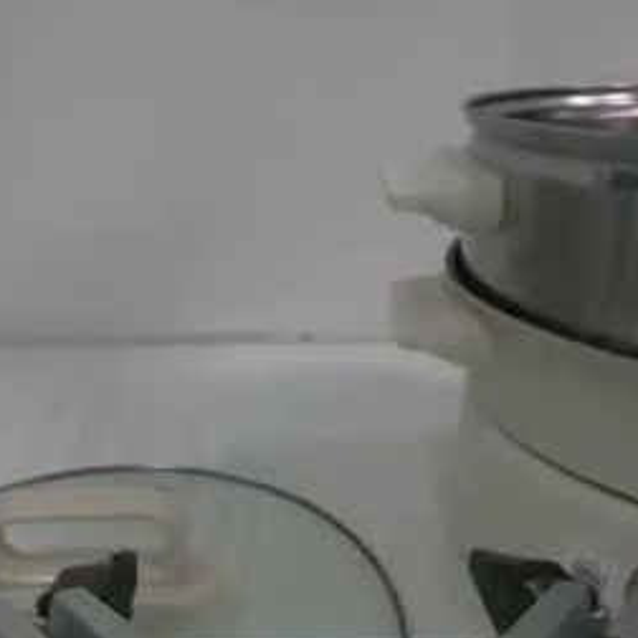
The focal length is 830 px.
**Set the gripper width for the white handle located at 439,186: how wide is it? Answer in m. No need to be exact.**
About 0.05 metres.

**i need the depth for the white handle located at 439,186
Answer in m. No need to be exact.**
About 0.34 metres.

**distance from camera to the lid located at 259,570? Answer in m. No need to be exact.**
About 0.42 metres.

